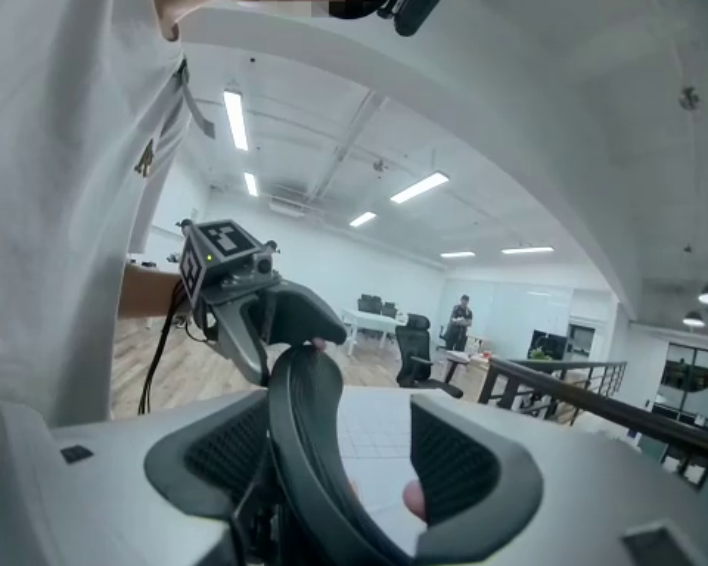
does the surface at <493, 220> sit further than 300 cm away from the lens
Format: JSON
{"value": true}
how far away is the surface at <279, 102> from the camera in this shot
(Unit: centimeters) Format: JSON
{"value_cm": 225.4}
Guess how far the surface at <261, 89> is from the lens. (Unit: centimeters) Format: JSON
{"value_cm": 202.0}
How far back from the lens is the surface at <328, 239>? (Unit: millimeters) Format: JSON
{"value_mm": 5245}
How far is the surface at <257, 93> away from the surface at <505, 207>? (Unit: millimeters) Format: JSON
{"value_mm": 4336}
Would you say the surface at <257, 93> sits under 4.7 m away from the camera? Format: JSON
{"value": true}
